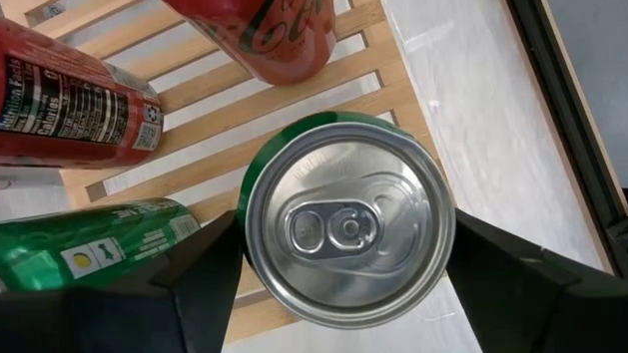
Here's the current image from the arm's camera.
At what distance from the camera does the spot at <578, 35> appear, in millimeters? 349
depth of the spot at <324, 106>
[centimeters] 21.4
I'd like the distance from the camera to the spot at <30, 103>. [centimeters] 12.3
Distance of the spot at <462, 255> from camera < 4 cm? no
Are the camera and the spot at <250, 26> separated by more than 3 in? yes
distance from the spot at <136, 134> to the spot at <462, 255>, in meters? 0.182
